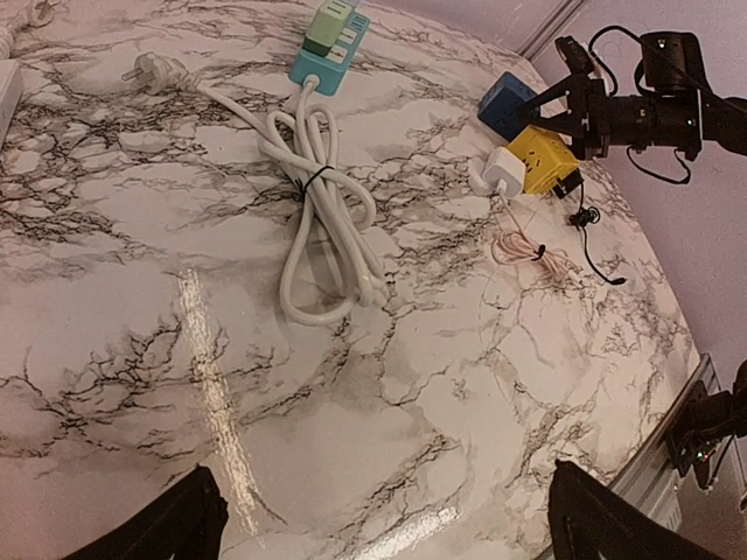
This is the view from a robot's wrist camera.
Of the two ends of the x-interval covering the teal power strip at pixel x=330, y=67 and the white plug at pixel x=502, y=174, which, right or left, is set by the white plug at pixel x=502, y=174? right
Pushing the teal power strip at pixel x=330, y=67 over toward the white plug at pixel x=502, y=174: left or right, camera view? right
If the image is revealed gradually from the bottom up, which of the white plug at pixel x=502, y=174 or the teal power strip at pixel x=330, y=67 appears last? the teal power strip
